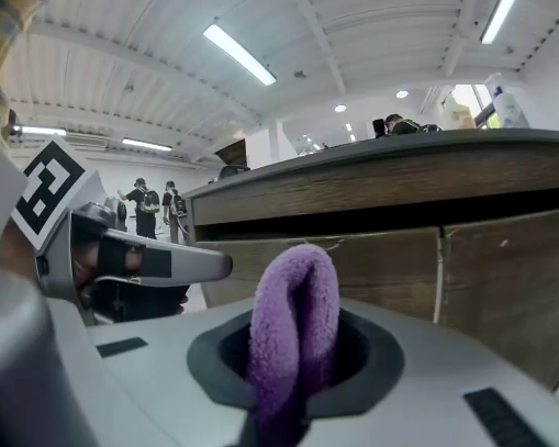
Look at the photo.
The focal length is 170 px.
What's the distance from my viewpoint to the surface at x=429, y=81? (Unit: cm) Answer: About 148 cm
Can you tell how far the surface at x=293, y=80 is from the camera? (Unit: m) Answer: About 2.18 m
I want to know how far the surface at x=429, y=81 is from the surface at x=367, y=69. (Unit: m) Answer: About 1.09 m
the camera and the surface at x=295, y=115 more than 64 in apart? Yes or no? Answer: Yes
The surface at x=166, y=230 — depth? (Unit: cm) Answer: About 421 cm
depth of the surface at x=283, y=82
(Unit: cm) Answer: About 224 cm
